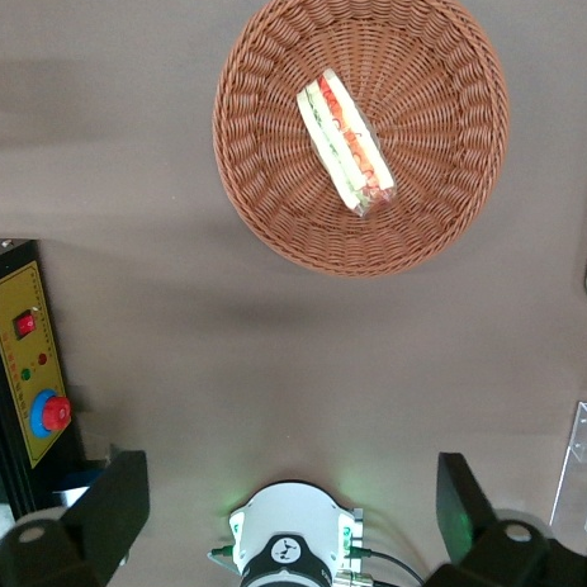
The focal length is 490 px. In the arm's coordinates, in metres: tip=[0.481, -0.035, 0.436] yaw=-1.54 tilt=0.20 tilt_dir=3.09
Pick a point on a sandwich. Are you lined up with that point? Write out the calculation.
Sandwich: pixel (346, 141)
Where the gripper would land: (325, 215)
Error right in the picture ≈ 0.023 m
Error up in the picture ≈ 0.084 m
Picture right, in the arm's axes = (cos(yaw), sin(yaw)) = (cos(-1.54), sin(-1.54)) = (0.031, -1.000)
Picture up, in the arm's axes = (-sin(yaw), cos(yaw)) = (1.000, 0.031)
Move = error right × picture right + error up × picture up = 0.023 × (0.031, -1.000) + 0.084 × (1.000, 0.031) = (0.085, -0.020) m
New position = tip + move = (0.481, -0.035) + (0.085, -0.020) = (0.566, -0.055) m
Distance to move = √(0.085² + (-0.020)²) = 0.087 m
Lined up (within 0.02 m)? 0.087 ≥ 0.02, so no
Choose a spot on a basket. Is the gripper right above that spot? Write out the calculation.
Basket: pixel (266, 206)
Where the gripper would land: (325, 215)
Error right in the picture ≈ -0.064 m
Error up in the picture ≈ 0.015 m
Picture right, in the arm's axes = (cos(yaw), sin(yaw)) = (cos(-1.54), sin(-1.54)) = (0.031, -1.000)
Picture up, in the arm's axes = (-sin(yaw), cos(yaw)) = (1.000, 0.031)
Move = error right × picture right + error up × picture up = -0.064 × (0.031, -1.000) + 0.015 × (1.000, 0.031) = (0.013, 0.064) m
New position = tip + move = (0.481, -0.035) + (0.013, 0.064) = (0.494, 0.029) m
Distance to move = √(0.013² + 0.064²) = 0.065 m
Lined up (within 0.02 m)? 0.065 ≥ 0.02, so no
